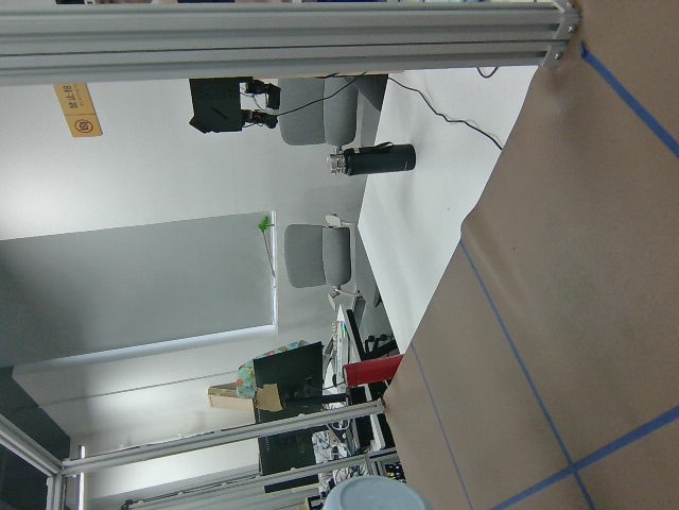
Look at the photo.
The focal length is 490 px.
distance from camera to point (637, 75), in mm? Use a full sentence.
The distance between the lens and point (637, 75) is 478mm.
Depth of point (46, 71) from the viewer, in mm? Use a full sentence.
Judging by eye, point (46, 71) is 440mm from the camera.
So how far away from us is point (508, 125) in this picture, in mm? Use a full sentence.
The camera is separated from point (508, 125) by 872mm.
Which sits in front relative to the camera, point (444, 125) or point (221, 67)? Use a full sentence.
Checking point (444, 125) against point (221, 67), the one with less depth is point (221, 67).
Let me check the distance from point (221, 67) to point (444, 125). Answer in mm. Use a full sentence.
In the real scene, point (221, 67) and point (444, 125) are separated by 731mm, point to point.
